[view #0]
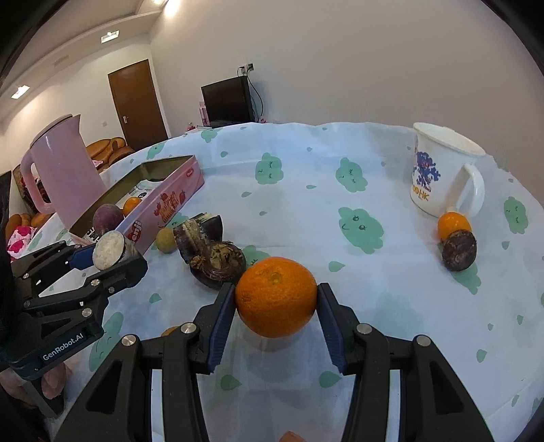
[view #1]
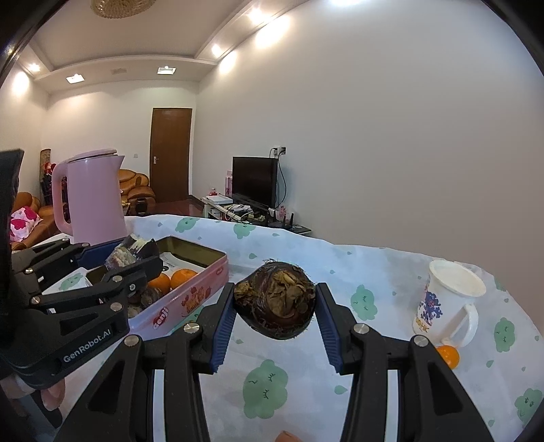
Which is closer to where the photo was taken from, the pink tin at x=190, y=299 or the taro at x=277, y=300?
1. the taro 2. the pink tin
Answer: 1
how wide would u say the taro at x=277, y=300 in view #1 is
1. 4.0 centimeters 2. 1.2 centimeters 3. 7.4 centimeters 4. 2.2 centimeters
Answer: 1
